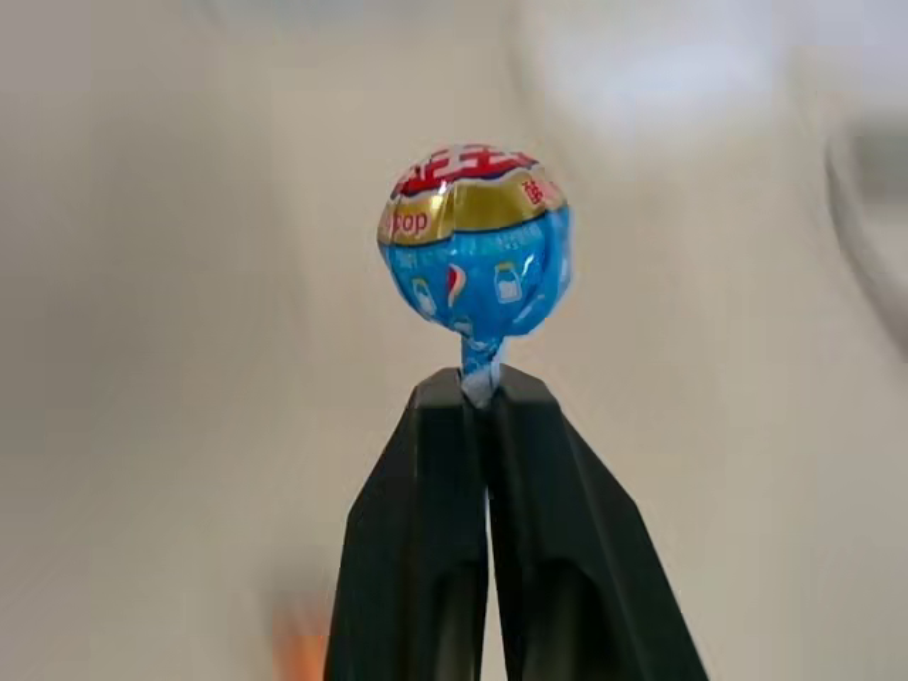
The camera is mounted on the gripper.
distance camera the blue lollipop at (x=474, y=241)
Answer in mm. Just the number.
80
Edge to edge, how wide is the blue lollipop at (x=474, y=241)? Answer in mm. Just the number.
29
